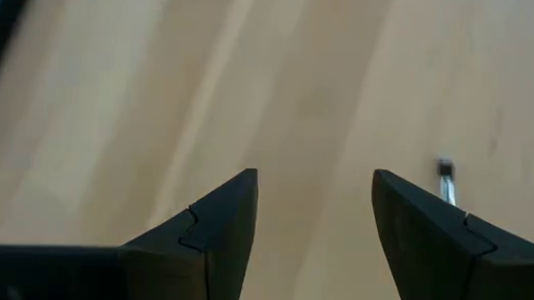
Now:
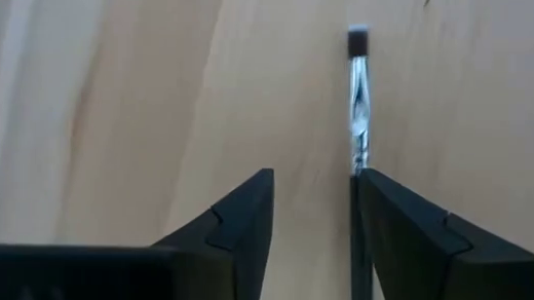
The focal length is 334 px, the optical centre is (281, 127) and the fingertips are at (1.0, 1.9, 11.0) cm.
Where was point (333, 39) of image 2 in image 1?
[426, 163]
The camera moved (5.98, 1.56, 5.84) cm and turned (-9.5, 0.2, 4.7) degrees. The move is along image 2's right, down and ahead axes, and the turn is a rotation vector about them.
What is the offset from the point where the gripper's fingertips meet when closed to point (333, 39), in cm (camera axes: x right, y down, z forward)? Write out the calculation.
Match in image 1: (426, 163)
Lens distortion: small
With the camera's turn undone = (426, 163) rotated by (9.5, -0.2, -4.7) degrees = (425, 96)
Parallax in x = 425 - 333 = 92 px
Pixels from centre = 425 - 281 = 144 px
Depth = (focal length * move right - pixels from centre * move ahead) / parallax = (334 * 5.98 - 144 * 5.84) / 92 = (1997.32 - 840.96) / 92 = 1156.36 / 92 = 12.6 cm
Right of the camera = (x - centre x) * depth / focal length = (333 - 281) * 12.6 / 334 = 2.0 cm
Down from the camera = (y - centre y) * depth / focal length = (39 - 127) * 12.6 / 334 = -3.3 cm
Offset = (right, down, depth) - fingertips = (2.0, -3.3, 12.6) - (1.0, 1.9, 11.0) = (1.0, -5.2, 1.6) cm
If I closed now, would that point be between the fingertips? no
